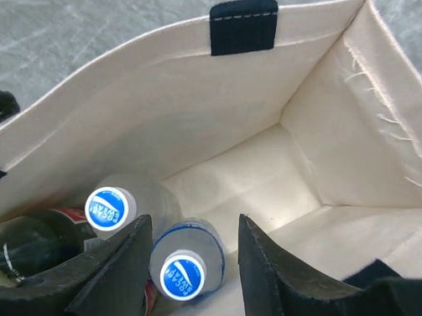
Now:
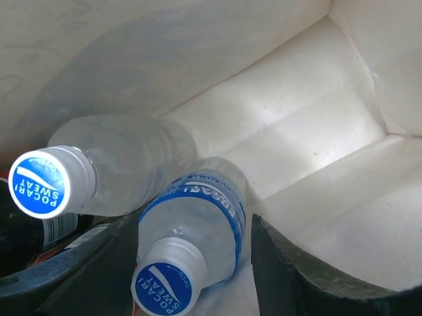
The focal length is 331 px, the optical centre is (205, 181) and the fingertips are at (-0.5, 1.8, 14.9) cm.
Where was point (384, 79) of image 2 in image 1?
[317, 166]
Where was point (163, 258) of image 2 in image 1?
[183, 257]
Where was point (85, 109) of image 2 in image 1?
[111, 170]
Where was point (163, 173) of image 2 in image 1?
[165, 221]
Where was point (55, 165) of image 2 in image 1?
[120, 196]
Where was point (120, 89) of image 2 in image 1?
[135, 159]
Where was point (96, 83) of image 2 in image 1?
[124, 152]
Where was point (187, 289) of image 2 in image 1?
[198, 278]
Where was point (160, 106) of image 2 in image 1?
[157, 175]
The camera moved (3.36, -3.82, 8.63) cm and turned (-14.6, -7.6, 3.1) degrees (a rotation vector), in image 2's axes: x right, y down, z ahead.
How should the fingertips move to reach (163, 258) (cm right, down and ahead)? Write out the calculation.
Same point in image 1: (183, 257)
Lens distortion: small
With the camera's turn undone = (183, 257) rotated by (14.6, 7.6, -3.1) degrees = (229, 171)
Disparity in y = 171 − 258 = -87 px
Pixels from centre = 171 − 181 = -10 px
Depth = (focal length × move down − pixels from centre × move ahead) / disparity = (331 × (-3.82) − (-10) × 8.63) / (-87) = (-1264.42 − (-86.3)) / (-87) = -1178.12 / (-87) = 13.5 cm
Right of the camera = (x − centre x) × depth / focal length = (163 − 205) × 13.5 / 331 = -1.7 cm
Down from the camera = (y − centre y) × depth / focal length = (258 − 181) × 13.5 / 331 = 3.1 cm
Offset = (right, down, depth) − fingertips = (-1.7, 3.1, 13.5) − (-0.5, 1.8, 14.9) = (-1.2, 1.3, -1.4) cm
Would the fingertips close on that exact spot? yes
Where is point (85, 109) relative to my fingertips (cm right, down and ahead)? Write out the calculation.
Same point in image 1: (111, 170)
Lens distortion: small
With the camera's turn undone = (111, 170) rotated by (14.6, 7.6, -3.1) degrees = (152, 89)
Disparity in x = 152 − 85 = 67 px
Pixels from centre = 152 − 205 = -53 px
Depth = (focal length × move right − pixels from centre × move ahead) / disparity = (331 × 3.36 − (-53) × 8.63) / 67 = (1112.16 − (-457.39)) / 67 = 1569.55 / 67 = 23.4 cm
Right of the camera = (x − centre x) × depth / focal length = (85 − 205) × 23.4 / 331 = -8.5 cm
Down from the camera = (y − centre y) × depth / focal length = (109 − 181) × 23.4 / 331 = -5.1 cm
Offset = (right, down, depth) − fingertips = (-8.5, -5.1, 23.4) − (-0.5, 1.8, 14.9) = (-8.0, -6.9, 8.5) cm
Would the fingertips close on that exact spot? no
